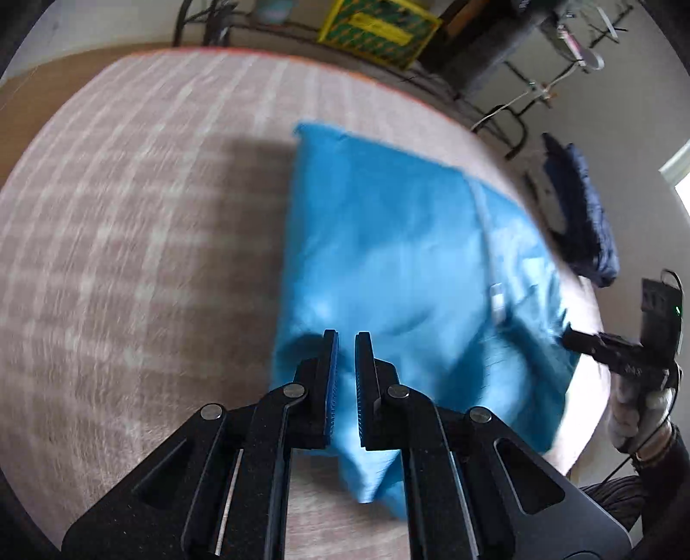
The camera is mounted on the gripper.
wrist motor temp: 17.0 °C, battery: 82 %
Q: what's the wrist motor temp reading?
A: 17.0 °C
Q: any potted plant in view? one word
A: No
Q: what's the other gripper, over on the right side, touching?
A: It's touching the edge of the bright blue fabric.
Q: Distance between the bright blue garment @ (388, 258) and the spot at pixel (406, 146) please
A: 19.8 centimetres
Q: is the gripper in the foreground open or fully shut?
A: The foreground gripper is slightly open, with a narrow gap between its fingers.
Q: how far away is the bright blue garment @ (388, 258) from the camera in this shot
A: 14.9 centimetres
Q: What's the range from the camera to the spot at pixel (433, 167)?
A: 19.8 centimetres
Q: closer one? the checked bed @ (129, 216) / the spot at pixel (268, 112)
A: The checked bed @ (129, 216)
